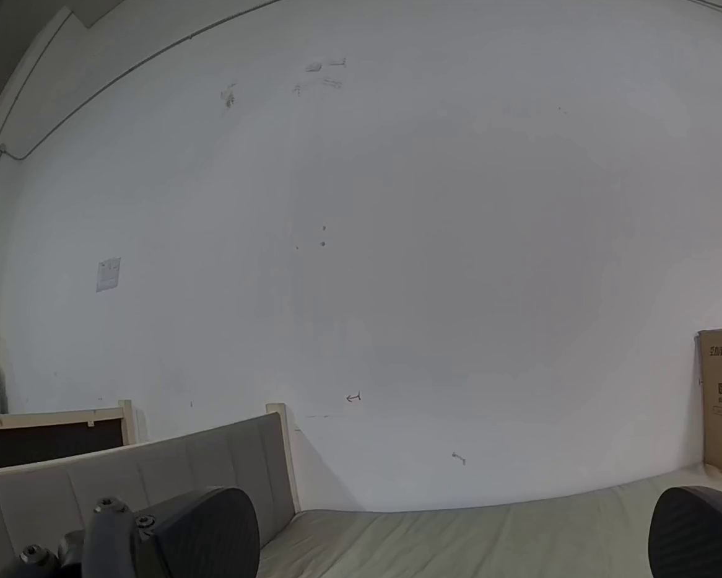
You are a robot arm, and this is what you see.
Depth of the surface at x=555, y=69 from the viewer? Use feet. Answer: 3.8
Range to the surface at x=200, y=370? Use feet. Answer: 4.4
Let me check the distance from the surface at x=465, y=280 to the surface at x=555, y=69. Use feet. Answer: 3.4
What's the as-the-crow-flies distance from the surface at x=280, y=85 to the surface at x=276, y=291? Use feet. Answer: 3.3
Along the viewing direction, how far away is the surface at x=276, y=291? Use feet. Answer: 4.3
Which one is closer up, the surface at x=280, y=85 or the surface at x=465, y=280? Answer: surface at x=465, y=280
